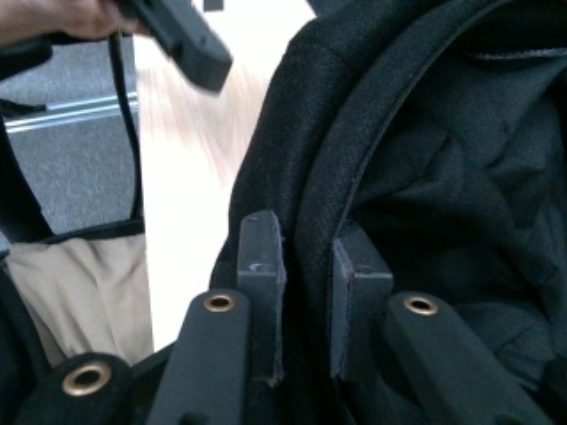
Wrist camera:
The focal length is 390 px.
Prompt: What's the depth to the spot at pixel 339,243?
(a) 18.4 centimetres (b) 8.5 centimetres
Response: (b)

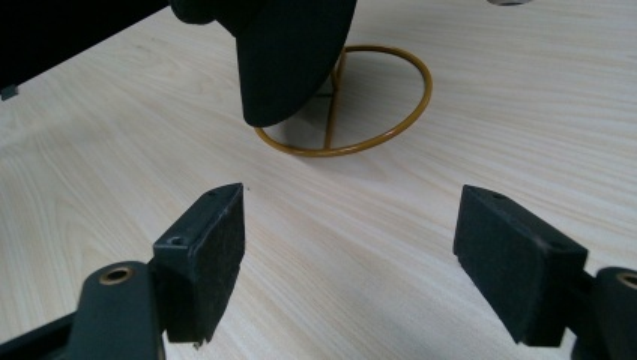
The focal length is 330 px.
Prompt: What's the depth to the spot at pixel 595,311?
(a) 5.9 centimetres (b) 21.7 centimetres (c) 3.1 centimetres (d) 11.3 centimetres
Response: (a)

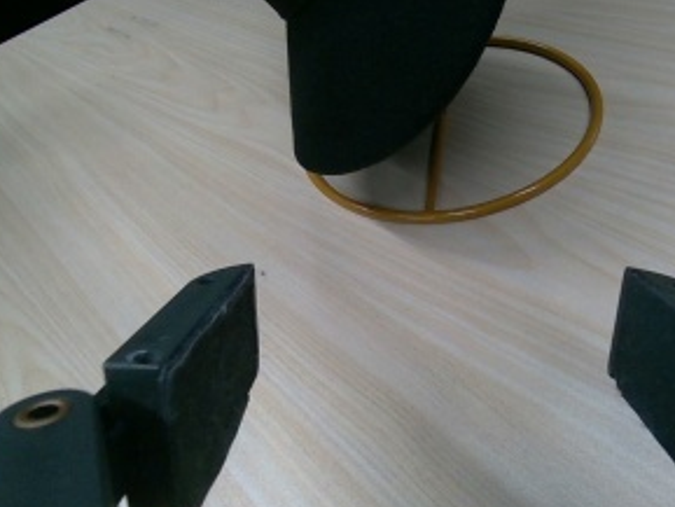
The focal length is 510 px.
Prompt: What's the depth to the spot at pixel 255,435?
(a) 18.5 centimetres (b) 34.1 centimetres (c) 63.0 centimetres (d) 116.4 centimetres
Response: (a)

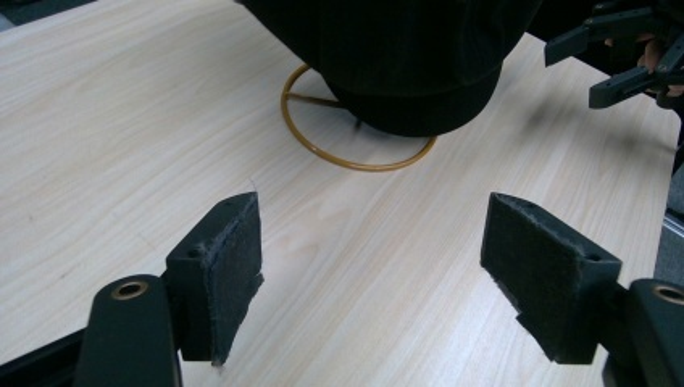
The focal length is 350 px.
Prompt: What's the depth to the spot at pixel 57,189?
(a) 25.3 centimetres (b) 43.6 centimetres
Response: (a)

